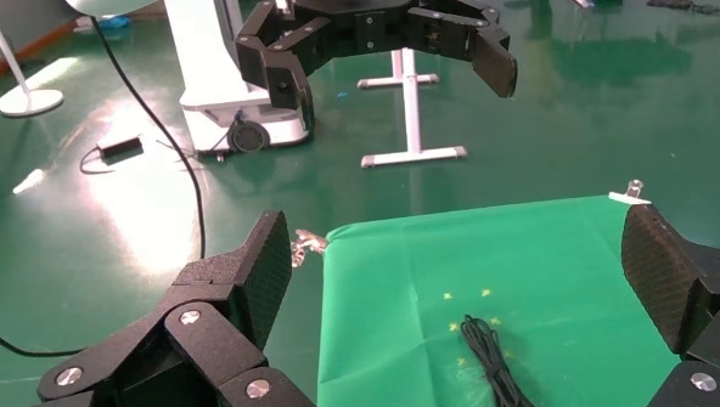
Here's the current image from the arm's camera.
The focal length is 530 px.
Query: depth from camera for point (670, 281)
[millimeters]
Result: 115
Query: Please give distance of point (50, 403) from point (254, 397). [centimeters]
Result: 3.1
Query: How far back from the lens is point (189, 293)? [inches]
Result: 4.5
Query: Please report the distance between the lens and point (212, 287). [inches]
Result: 4.5
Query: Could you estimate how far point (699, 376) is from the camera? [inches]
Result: 3.0
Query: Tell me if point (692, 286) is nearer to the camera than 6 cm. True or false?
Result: False
